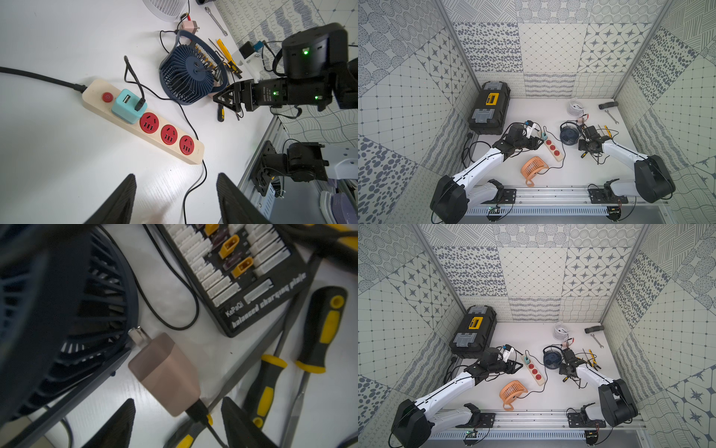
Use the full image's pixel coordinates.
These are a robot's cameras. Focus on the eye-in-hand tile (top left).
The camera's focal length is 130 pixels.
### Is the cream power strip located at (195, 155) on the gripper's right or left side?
right

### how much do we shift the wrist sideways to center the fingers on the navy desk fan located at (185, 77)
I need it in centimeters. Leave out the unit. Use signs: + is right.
2.0

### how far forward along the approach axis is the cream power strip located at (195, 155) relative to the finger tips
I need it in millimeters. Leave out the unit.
133

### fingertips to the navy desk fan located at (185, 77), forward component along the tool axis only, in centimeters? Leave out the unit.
21.3

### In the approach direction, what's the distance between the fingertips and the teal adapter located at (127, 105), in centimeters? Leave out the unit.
9.4

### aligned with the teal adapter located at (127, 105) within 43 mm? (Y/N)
N

